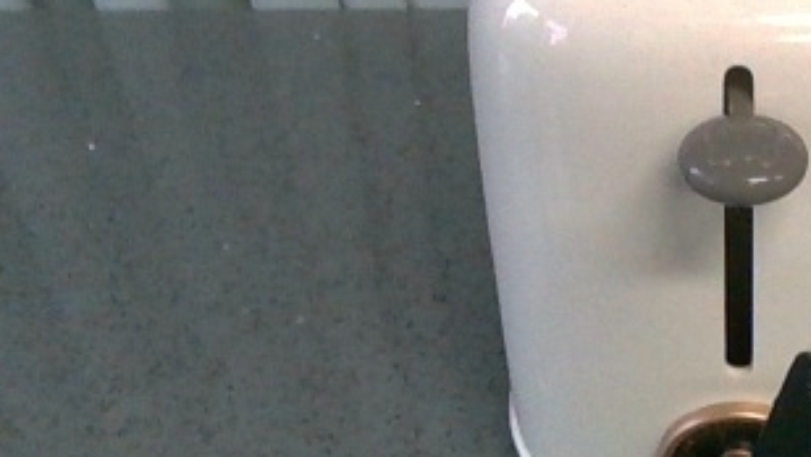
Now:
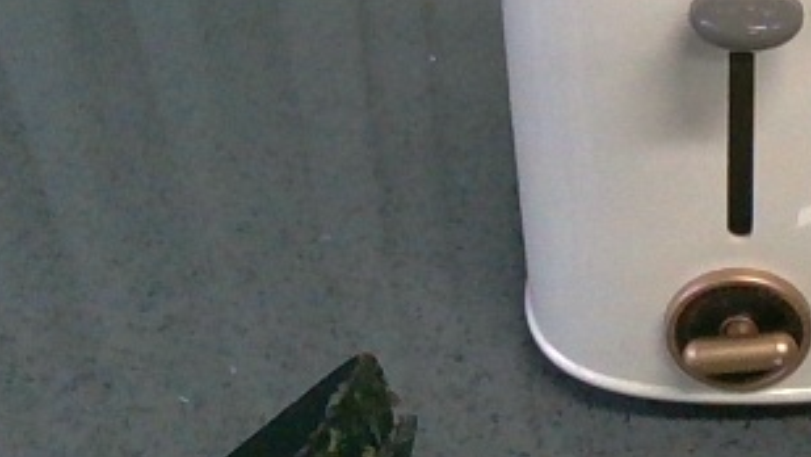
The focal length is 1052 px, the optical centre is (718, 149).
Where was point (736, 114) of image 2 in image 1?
[733, 245]
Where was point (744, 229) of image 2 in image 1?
[743, 362]
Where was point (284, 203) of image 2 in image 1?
[257, 276]
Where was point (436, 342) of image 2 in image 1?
[416, 447]
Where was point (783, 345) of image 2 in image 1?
out of view
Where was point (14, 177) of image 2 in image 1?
out of view
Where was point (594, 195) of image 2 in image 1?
[578, 325]
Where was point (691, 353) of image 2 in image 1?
out of view
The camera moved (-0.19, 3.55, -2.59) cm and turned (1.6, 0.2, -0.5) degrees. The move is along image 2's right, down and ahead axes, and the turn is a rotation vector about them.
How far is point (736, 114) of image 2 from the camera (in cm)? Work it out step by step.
Match in image 1: (733, 245)
Lens distortion: small
Without the rotation = (733, 245) rotated by (-1.6, -0.2, 0.5) degrees = (728, 275)
Shift in y = 275 - 114 = 161 px
Pixels from centre = 275 - 149 = 126 px
Depth = (focal length * move down - pixels from centre * move ahead) / shift = (1052 * 3.55 - 126 * (-2.59)) / 161 = (3734.6 - (-326.34)) / 161 = 4060.94 / 161 = 25.2 cm
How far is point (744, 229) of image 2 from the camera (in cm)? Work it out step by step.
Match in image 1: (743, 362)
Lens distortion: small
Without the rotation = (743, 362) rotated by (-1.6, -0.2, 0.5) degrees = (737, 393)
Shift in y = 393 - 229 = 164 px
Pixels from centre = 393 - 149 = 244 px
Depth = (focal length * move down - pixels from centre * move ahead) / shift = (1052 * 3.55 - 244 * (-2.59)) / 164 = (3734.6 - (-631.96)) / 164 = 4366.56 / 164 = 26.6 cm
